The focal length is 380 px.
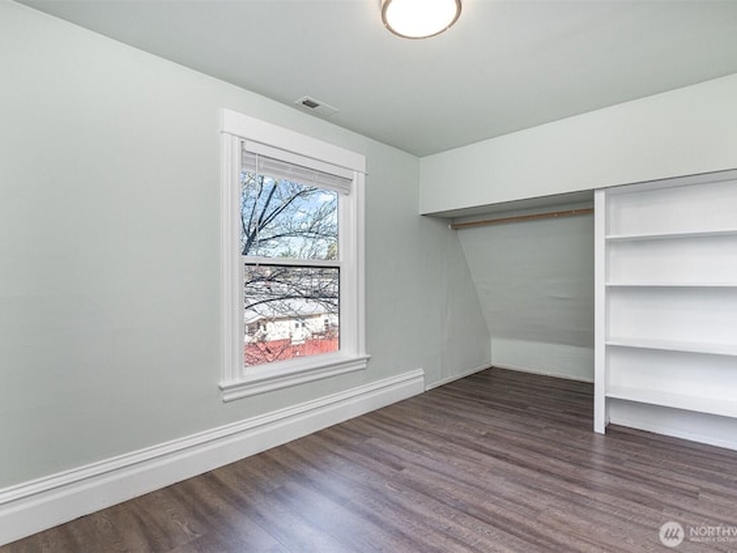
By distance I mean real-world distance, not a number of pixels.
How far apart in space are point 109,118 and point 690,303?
4029 mm

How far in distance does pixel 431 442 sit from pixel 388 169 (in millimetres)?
2401

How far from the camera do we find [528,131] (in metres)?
3.23

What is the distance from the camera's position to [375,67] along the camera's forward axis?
230 centimetres

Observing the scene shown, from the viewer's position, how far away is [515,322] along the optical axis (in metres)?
4.86

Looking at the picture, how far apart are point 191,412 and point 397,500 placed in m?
1.32

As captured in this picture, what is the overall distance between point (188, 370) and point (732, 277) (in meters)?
3.71

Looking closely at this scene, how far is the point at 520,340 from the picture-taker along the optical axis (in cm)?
502

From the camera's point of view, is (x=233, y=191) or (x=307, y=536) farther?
(x=233, y=191)

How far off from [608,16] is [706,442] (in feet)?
9.47

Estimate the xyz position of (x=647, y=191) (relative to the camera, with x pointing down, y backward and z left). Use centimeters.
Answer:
(-66, -300, -215)

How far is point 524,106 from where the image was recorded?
2.82m

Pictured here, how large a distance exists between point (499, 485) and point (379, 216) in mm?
2297

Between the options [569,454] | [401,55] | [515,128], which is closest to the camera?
[401,55]

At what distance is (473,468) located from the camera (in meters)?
2.41

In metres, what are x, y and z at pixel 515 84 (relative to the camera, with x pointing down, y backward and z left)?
(-1.25, -2.51, -0.95)

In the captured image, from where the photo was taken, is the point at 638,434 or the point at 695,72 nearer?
the point at 695,72

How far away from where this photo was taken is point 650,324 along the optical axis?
3.06 meters

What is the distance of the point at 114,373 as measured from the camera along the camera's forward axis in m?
2.02

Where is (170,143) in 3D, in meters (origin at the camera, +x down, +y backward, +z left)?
(-0.79, -2.25, 1.18)

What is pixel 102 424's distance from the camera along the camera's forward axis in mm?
1979

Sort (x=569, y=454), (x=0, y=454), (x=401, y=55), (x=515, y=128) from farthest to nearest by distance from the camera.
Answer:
1. (x=515, y=128)
2. (x=569, y=454)
3. (x=401, y=55)
4. (x=0, y=454)
